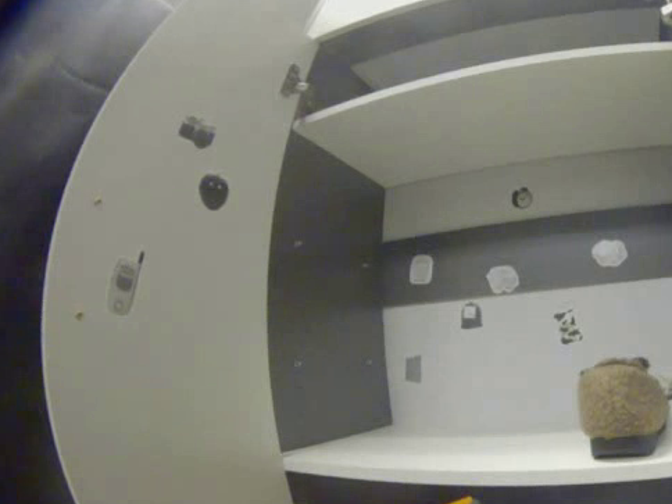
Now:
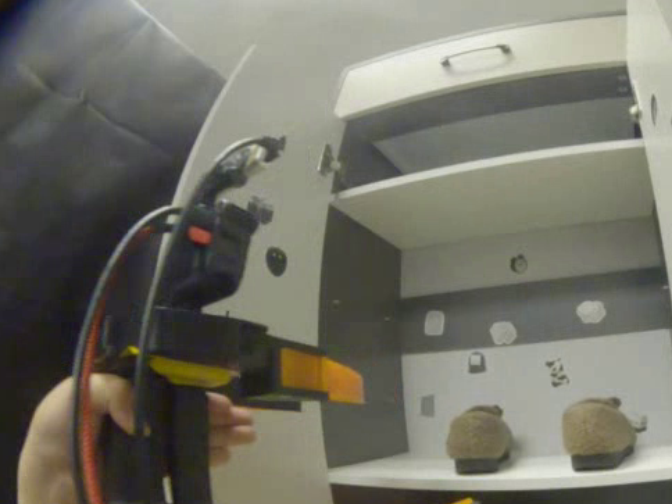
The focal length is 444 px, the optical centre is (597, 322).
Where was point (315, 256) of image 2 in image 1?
[269, 188]
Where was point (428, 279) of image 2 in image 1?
[414, 219]
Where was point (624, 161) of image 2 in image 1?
[651, 66]
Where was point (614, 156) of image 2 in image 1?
[639, 59]
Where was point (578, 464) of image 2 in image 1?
[599, 450]
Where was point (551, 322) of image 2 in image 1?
[561, 266]
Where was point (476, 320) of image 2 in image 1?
[471, 264]
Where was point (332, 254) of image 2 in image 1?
[292, 188]
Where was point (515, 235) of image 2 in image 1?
[518, 166]
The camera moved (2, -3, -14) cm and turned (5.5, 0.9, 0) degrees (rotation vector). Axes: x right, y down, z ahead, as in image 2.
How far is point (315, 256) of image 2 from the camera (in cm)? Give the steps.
Match in image 1: (269, 188)
Lens distortion: too large to triangulate
Depth: about 54.0 cm
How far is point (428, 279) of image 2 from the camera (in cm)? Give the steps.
Match in image 1: (414, 219)
Lens distortion: too large to triangulate
Depth: about 80.2 cm
